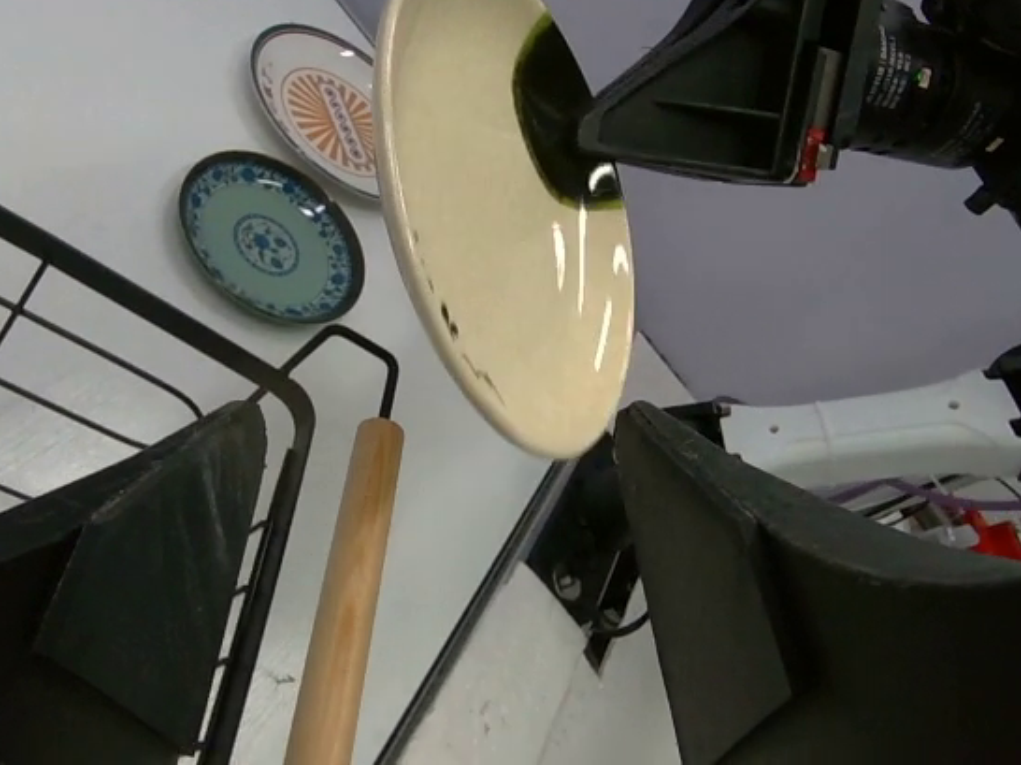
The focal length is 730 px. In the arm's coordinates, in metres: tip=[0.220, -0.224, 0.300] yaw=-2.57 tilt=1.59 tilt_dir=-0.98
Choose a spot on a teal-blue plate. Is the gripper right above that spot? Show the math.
Teal-blue plate: at (266, 232)
Going straight down, the gripper lands at: (38, 694)
Offset right in the image ~ 0.045 m
Offset up in the image ~ 0.324 m
Image right, in the arm's axes = (cos(yaw), sin(yaw)) = (cos(-2.57), sin(-2.57)) = (-0.841, -0.541)
Image up, in the arm's axes = (-sin(yaw), cos(yaw)) = (0.541, -0.841)
Move = offset right * image right + offset up * image up = 0.045 * (-0.841, -0.541) + 0.324 * (0.541, -0.841) = (0.137, -0.297) m
Goal = tip + move = (0.220, -0.224) + (0.137, -0.297) = (0.357, -0.521) m
Length of the move = sqrt(0.137**2 + (-0.297)**2) = 0.327 m
Lined up (within 0.02 m)? 0.327 >= 0.02, so no
